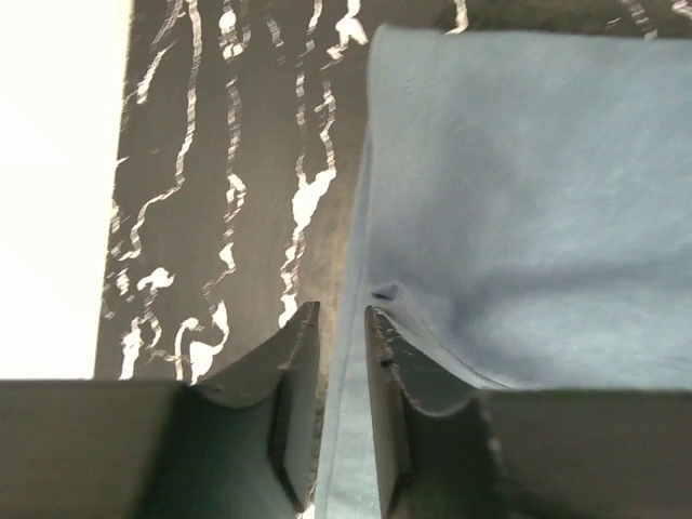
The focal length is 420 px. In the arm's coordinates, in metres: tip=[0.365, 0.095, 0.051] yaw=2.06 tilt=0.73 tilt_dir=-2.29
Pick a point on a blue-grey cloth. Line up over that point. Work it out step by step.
Blue-grey cloth: pixel (522, 235)
Spot straight below the gripper: (368, 293)
Gap right in the image ≈ 0.060 m
Gap up in the image ≈ 0.029 m
Image right, in the arm's axes = (cos(yaw), sin(yaw)) = (cos(2.06), sin(2.06)) = (-0.470, 0.883)
Image up, in the arm's axes = (-sin(yaw), cos(yaw)) = (-0.883, -0.470)
Move = gap right × image right + gap up × image up = 0.060 × (-0.470, 0.883) + 0.029 × (-0.883, -0.470) = (-0.054, 0.039) m
Target = tip + move = (0.365, 0.095) + (-0.054, 0.039) = (0.311, 0.134) m
Length of the move = √((-0.054)² + 0.039²) = 0.067 m
Lined up already (within 0.02 m)? 0.067 ≥ 0.02, so no
